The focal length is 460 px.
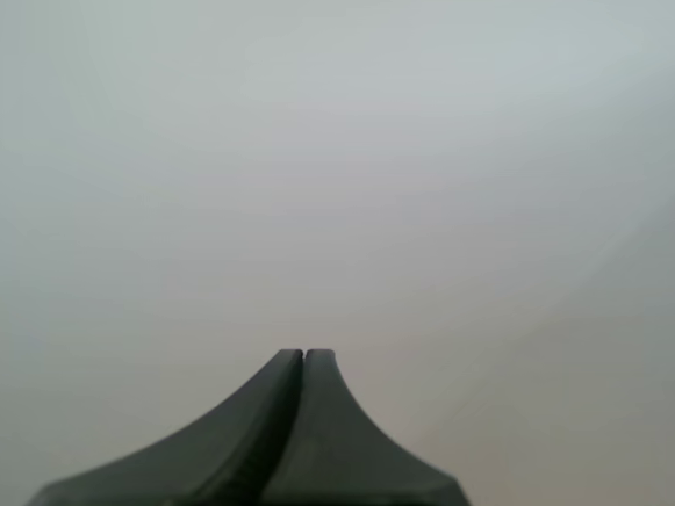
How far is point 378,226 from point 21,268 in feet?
1.403

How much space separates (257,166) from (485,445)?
1.480 ft

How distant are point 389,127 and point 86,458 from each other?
1.821 feet

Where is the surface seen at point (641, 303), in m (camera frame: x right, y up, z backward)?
(0.387, -0.064, -0.560)

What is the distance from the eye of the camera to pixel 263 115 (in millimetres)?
531

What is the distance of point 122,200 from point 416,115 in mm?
361

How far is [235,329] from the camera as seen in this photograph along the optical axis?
0.562 meters

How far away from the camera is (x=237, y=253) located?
21.74 inches

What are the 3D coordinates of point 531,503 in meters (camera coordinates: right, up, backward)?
(0.252, -0.326, -0.577)

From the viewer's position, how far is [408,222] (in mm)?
552

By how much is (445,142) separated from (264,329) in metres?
0.317

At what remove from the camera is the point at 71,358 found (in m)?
0.558

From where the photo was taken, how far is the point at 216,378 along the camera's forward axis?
56.6 centimetres

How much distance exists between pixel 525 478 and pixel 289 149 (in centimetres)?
51.4

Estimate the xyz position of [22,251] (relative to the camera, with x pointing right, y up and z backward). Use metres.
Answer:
(-0.372, 0.002, -0.542)

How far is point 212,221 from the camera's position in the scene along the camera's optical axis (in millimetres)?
545

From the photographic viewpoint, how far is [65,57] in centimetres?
50.8

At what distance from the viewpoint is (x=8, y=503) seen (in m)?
0.572
